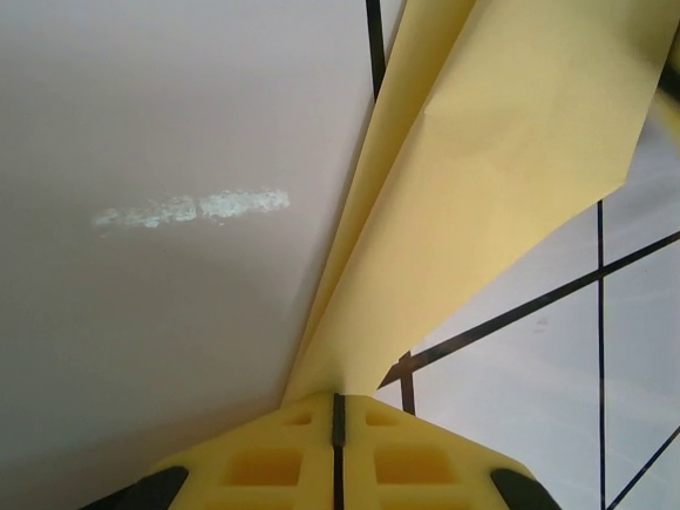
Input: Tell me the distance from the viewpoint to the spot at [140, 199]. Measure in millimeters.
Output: 70 mm
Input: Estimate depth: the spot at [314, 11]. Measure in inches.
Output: 3.4 in
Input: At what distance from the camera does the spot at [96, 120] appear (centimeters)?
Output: 6.5 cm
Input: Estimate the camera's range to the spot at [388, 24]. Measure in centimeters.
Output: 9.7 cm
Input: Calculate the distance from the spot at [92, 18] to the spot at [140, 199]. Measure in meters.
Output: 0.026 m
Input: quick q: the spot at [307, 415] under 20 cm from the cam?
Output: yes
